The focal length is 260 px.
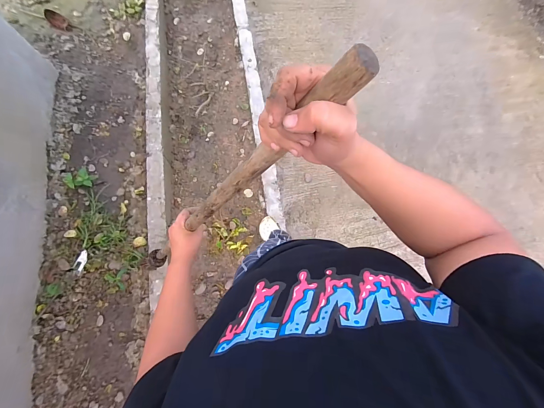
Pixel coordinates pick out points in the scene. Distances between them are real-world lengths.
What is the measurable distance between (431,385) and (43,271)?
156.4 centimetres

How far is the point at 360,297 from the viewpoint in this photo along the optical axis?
10.65 inches

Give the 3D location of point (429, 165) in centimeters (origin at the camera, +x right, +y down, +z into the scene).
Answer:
(120.2, -29.6, 200.7)

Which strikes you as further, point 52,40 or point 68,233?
point 52,40

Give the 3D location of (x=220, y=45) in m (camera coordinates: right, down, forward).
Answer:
(-0.374, -1.154, 1.915)

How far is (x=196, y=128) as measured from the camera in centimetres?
168.7

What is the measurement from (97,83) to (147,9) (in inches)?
26.22

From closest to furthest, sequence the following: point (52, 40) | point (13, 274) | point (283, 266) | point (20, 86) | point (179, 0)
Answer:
point (283, 266)
point (13, 274)
point (20, 86)
point (52, 40)
point (179, 0)

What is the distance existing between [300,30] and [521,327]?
251.0 cm

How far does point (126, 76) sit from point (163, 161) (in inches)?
28.81

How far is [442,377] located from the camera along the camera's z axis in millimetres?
186

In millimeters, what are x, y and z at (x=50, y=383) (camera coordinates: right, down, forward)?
(-915, 740, 1085)

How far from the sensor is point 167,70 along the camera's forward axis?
1.81m

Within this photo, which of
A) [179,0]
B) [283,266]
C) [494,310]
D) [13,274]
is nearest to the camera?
[494,310]

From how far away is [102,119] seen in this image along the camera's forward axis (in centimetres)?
156.1

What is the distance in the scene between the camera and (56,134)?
147.5 centimetres

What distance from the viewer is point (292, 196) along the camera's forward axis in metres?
1.73

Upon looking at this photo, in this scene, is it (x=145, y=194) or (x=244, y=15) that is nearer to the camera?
(x=145, y=194)

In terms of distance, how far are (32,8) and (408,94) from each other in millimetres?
2720

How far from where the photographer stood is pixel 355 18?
2.25 meters

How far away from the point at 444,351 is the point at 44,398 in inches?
59.38

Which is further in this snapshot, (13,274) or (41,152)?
(41,152)

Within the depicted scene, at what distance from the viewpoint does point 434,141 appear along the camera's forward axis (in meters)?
1.97
